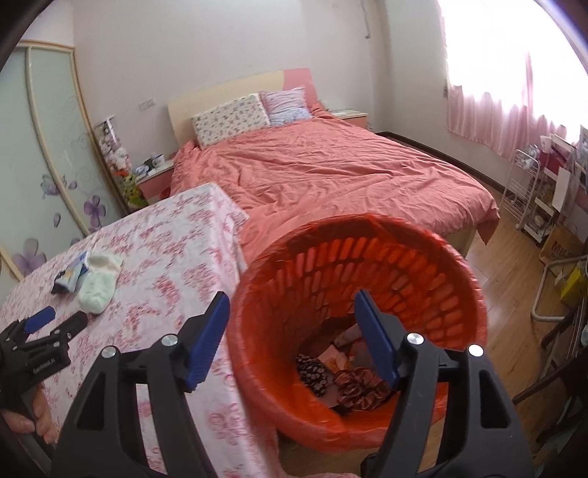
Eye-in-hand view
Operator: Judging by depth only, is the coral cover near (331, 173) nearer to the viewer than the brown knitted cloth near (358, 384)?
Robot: no
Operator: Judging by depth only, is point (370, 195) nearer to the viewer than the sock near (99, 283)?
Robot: no
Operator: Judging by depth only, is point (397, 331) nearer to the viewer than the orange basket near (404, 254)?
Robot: yes
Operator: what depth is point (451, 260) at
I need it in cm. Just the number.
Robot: 22.5
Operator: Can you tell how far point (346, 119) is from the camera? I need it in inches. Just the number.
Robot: 80.8
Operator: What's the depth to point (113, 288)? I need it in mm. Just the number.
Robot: 256
